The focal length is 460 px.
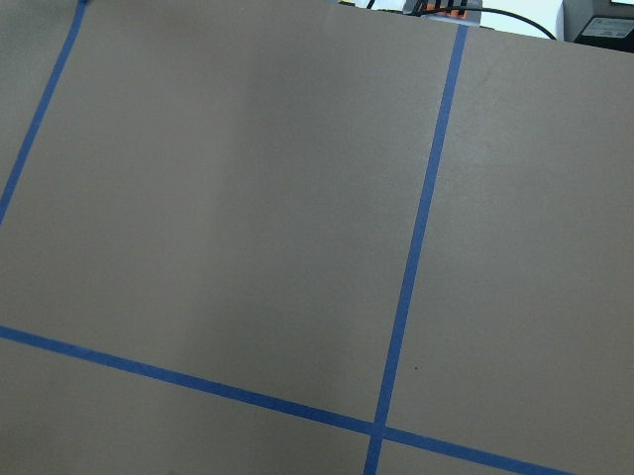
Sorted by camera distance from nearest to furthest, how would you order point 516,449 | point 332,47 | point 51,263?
1. point 516,449
2. point 51,263
3. point 332,47

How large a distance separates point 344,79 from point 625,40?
33.8cm

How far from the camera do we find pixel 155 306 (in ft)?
1.365

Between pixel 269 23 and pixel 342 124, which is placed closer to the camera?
pixel 342 124

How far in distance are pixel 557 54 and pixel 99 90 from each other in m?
0.465

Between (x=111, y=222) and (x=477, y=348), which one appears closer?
(x=477, y=348)

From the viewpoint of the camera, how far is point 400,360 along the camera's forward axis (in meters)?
0.394

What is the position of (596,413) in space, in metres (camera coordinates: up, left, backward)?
(-0.147, -0.231, -0.376)

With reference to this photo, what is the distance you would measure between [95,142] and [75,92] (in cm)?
6.4

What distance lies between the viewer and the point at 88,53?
0.482 m

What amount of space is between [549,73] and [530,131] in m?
0.066

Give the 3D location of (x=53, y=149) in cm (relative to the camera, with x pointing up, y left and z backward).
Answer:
(8.6, 26.5, -45.8)

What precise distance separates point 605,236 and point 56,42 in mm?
583

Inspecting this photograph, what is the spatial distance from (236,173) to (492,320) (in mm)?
271

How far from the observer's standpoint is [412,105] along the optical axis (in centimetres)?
44.9

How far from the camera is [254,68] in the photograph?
468 mm

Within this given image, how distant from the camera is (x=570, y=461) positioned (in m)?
0.369

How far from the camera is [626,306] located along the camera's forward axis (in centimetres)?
39.4

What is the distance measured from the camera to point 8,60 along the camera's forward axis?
48.6 cm

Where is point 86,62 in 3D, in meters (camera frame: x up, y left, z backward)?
(0.183, 0.243, -0.480)

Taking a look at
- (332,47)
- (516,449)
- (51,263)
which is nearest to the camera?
(516,449)

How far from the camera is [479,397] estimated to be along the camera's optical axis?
0.384 metres
